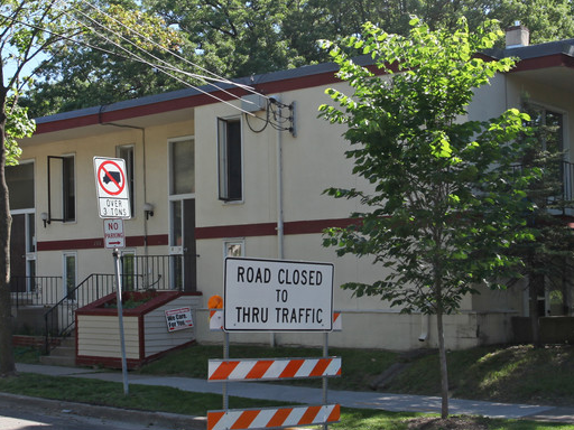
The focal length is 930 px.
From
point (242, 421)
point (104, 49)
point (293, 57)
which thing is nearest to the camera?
point (242, 421)

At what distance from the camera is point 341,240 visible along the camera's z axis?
1147cm

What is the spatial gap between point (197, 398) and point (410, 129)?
5.49 m

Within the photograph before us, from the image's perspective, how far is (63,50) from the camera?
1794 cm

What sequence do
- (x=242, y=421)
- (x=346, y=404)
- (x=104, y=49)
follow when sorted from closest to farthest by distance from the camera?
1. (x=242, y=421)
2. (x=346, y=404)
3. (x=104, y=49)

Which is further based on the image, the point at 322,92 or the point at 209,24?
the point at 209,24

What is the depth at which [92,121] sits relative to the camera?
2161 centimetres

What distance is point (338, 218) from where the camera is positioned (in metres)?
17.9

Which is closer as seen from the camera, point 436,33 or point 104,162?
point 436,33

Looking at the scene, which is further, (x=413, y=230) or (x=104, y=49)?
(x=104, y=49)

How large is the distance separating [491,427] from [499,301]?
6.11m

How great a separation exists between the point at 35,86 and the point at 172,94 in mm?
23031

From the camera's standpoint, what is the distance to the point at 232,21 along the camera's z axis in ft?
143

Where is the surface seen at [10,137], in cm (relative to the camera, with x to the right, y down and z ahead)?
(-564, -159, 1894)

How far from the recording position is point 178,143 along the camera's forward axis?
72.6ft

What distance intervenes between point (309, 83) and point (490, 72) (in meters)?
7.42

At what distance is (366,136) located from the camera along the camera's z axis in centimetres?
1097

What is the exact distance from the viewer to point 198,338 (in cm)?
1986

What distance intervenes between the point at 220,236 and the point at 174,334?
7.42 feet

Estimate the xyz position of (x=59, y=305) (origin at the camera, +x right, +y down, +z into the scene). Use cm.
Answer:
(-546, 217, 2243)

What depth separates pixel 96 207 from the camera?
76.5ft

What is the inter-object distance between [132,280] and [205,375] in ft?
18.1

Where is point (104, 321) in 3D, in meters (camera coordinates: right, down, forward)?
(-3.69, 2.16, 18.90)
